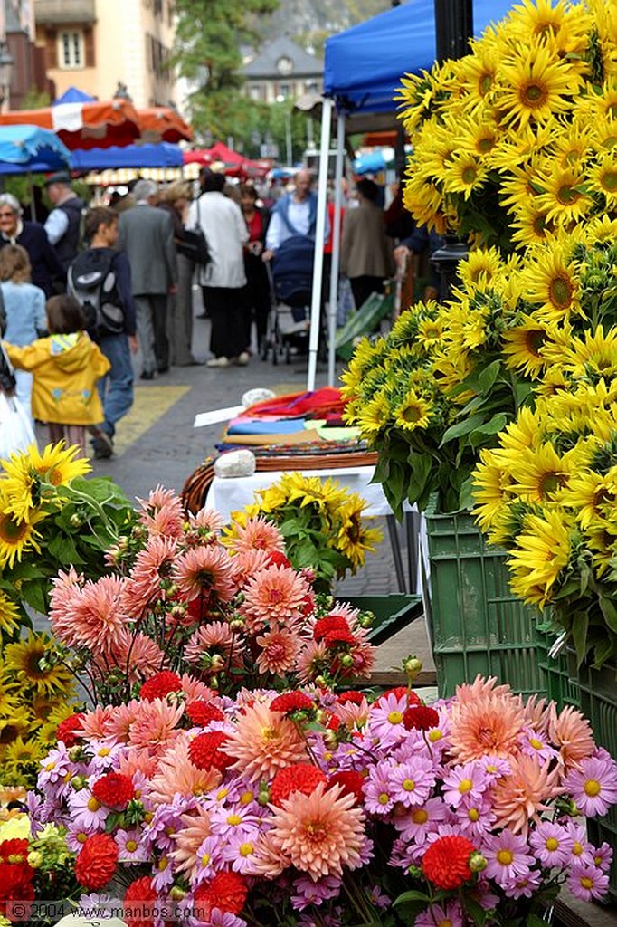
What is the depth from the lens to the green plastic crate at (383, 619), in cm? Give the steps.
Opposite edges: (336, 599), (422, 599)
True span parallel to the image plane ≈ 21.6 cm
Span in pixels = 422 - 336 = 86 px
Focal length ≈ 1600 px
Depth = focal length × true span / span in pixels = 1600 × 21.6 / 86 = 401.9 cm
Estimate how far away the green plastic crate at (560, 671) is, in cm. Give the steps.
Opposite edges: (544, 623), (564, 705)
True span parallel to the image plane ≈ 14.6 cm
Span in pixels = √((564 - 544)² + (705 - 623)²) = 84 px
Depth = focal length × true span / span in pixels = 1600 × 14.6 / 84 = 278.1 cm
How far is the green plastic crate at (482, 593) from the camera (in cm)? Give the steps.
Opposite edges: (427, 515), (543, 692)
True span parallel to the image plane ≈ 40.8 cm
Span in pixels = √((543 - 427)² + (692 - 515)²) = 212 px
Depth = focal length × true span / span in pixels = 1600 × 40.8 / 212 = 307.9 cm
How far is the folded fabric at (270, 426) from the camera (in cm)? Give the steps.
Opposite edges: (228, 427), (305, 426)
True span parallel to the image plane ≈ 28.2 cm
Span in pixels = √((305 - 228)² + (427 - 426)²) = 77 px
Depth = focal length × true span / span in pixels = 1600 × 28.2 / 77 = 586.0 cm
